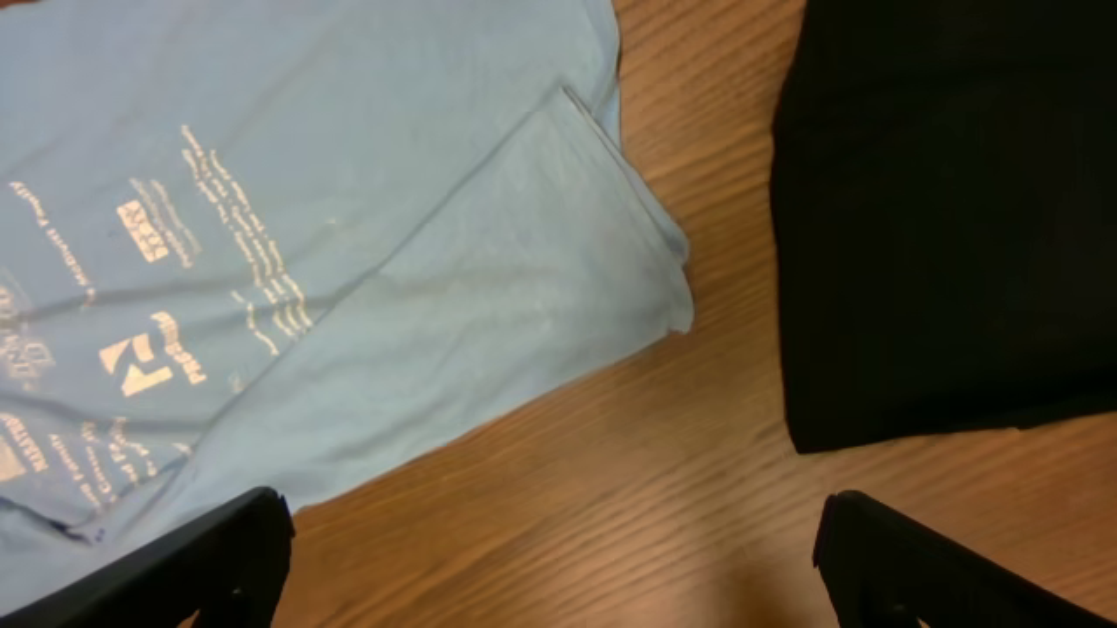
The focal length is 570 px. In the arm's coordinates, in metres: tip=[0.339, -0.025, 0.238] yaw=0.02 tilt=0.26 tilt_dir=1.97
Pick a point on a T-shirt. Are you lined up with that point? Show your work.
T-shirt: at (342, 241)
Spot straight below the gripper: (596, 295)
Gap right in the image ≈ -0.157 m
Gap up in the image ≈ 0.029 m
Image right, in the arm's axes = (cos(yaw), sin(yaw)) = (cos(0.02), sin(0.02)) = (1.000, 0.020)
Image up, in the arm's axes = (-sin(yaw), cos(yaw)) = (-0.020, 1.000)
Move = gap right × image right + gap up × image up = -0.157 × (1.000, 0.020) + 0.029 × (-0.020, 1.000) = (-0.158, 0.026) m
Target = tip + move = (0.339, -0.025) + (-0.158, 0.026) = (0.181, 0.001) m
Distance to move = √((-0.158)² + 0.026²) = 0.160 m
Lined up (within 0.02 m)? 0.160 ≥ 0.02, so no
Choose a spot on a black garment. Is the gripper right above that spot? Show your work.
Black garment: at (945, 168)
Spot straight below the gripper: (596, 295)
Gap right in the image ≈ 0.181 m
Gap up in the image ≈ 0.072 m
Image right, in the arm's axes = (cos(yaw), sin(yaw)) = (cos(0.02), sin(0.02)) = (1.000, 0.020)
Image up, in the arm's axes = (-sin(yaw), cos(yaw)) = (-0.020, 1.000)
Move = gap right × image right + gap up × image up = 0.181 × (1.000, 0.020) + 0.072 × (-0.020, 1.000) = (0.180, 0.076) m
Target = tip + move = (0.339, -0.025) + (0.180, 0.076) = (0.519, 0.051) m
Distance to move = √(0.180² + 0.076²) = 0.195 m
Lined up (within 0.02 m)? 0.195 ≥ 0.02, so no
